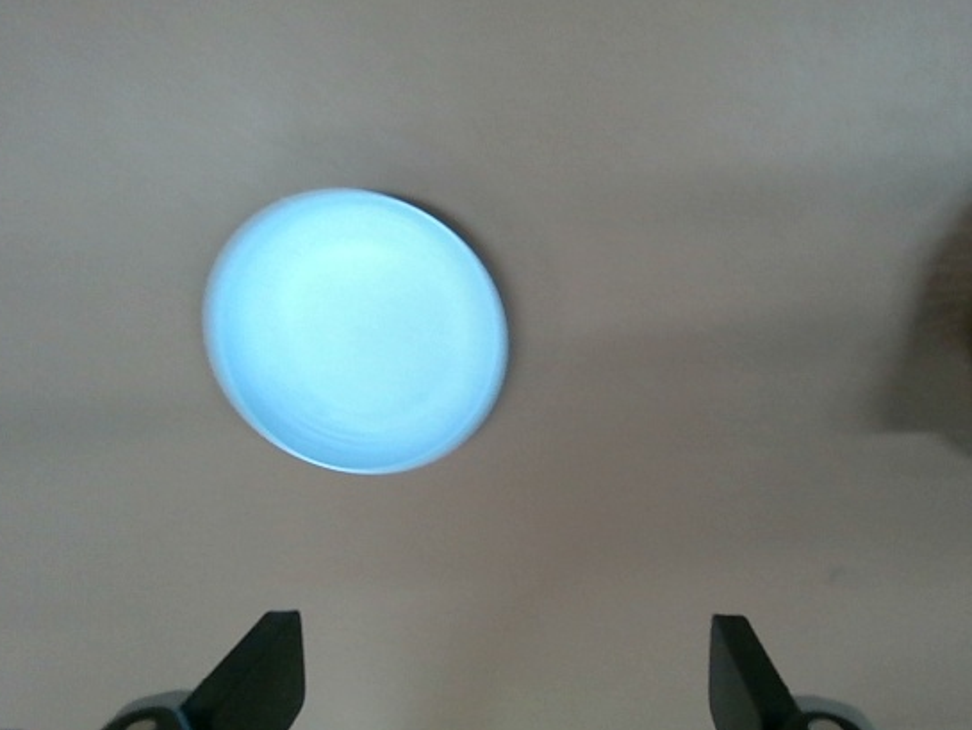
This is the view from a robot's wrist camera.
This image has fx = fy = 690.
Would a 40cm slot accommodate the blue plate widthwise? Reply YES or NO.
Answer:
YES.
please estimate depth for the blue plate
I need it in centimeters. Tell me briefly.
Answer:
Depth: 48.8cm.
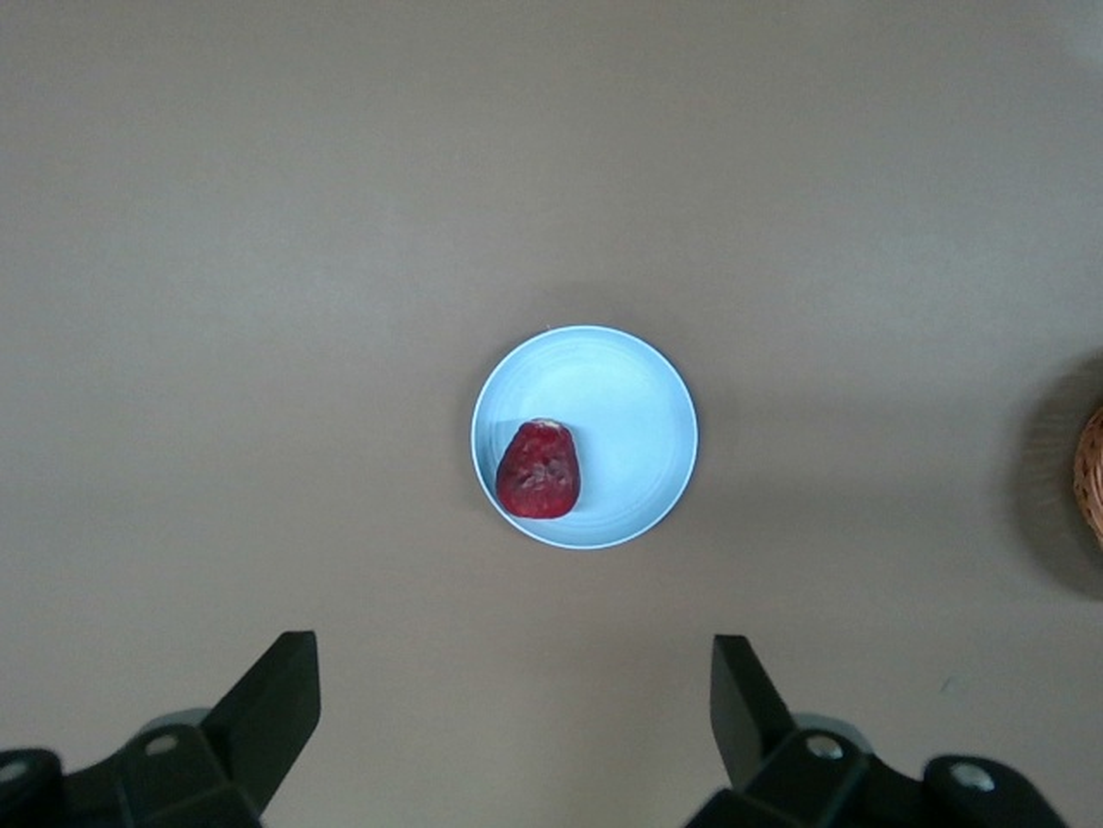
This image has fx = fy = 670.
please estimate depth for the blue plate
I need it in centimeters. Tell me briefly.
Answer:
Depth: 59.8cm.
